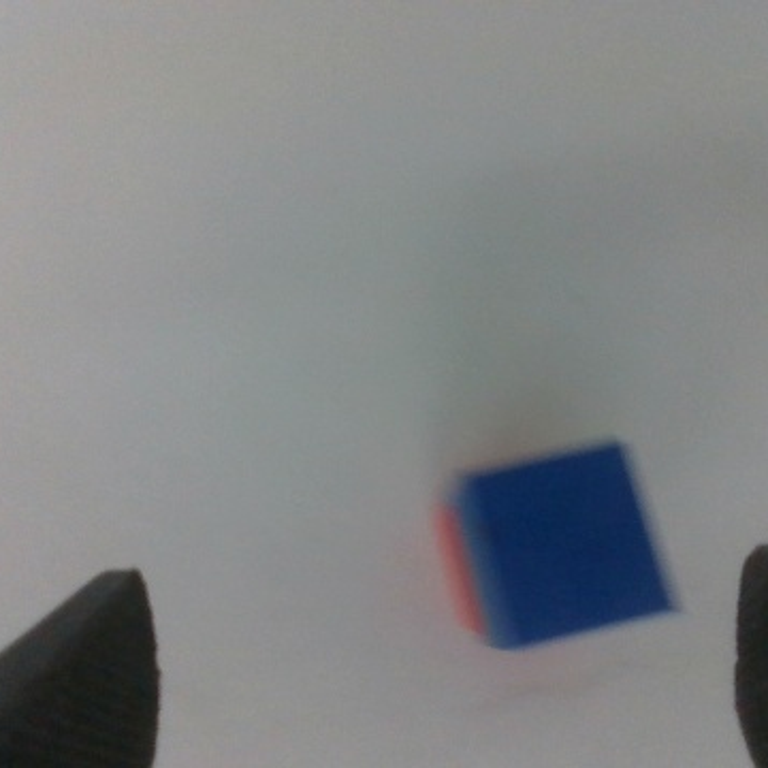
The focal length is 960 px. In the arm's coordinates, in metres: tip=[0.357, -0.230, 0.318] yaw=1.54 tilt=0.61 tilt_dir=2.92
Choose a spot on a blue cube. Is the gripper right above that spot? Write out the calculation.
Blue cube: at (560, 553)
Going straight down, the gripper lands at: (360, 625)
Offset right in the picture ≈ 0.048 m
Offset up in the picture ≈ 0.018 m
Picture right, in the arm's axes = (cos(yaw), sin(yaw)) = (cos(1.54), sin(1.54)) = (0.031, 1.000)
Picture up, in the arm's axes = (-sin(yaw), cos(yaw)) = (-1.000, 0.031)
Move = offset right * picture right + offset up * picture up = 0.048 * (0.031, 1.000) + 0.018 * (-1.000, 0.031) = (-0.017, 0.049) m
Goal = tip + move = (0.357, -0.230) + (-0.017, 0.049) = (0.340, -0.181) m
Length of the move = sqrt((-0.017)^2 + 0.049^2) = 0.052 m
Lined up (within 0.02 m)? 0.052 >= 0.02, so no
